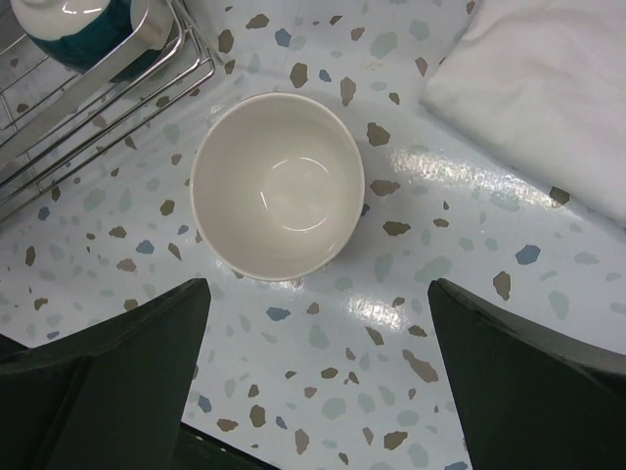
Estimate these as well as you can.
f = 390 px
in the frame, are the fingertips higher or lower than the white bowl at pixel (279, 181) Lower
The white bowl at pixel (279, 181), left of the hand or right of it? Left
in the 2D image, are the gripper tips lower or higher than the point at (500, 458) Higher
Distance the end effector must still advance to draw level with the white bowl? Around 5.8 inches
